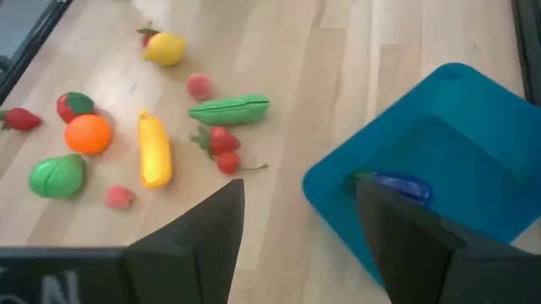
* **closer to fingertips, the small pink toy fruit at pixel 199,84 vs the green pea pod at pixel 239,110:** the green pea pod
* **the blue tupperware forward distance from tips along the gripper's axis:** 7.0in
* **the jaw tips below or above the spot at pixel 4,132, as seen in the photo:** below
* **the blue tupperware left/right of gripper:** right
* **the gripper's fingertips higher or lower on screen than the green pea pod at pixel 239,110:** lower
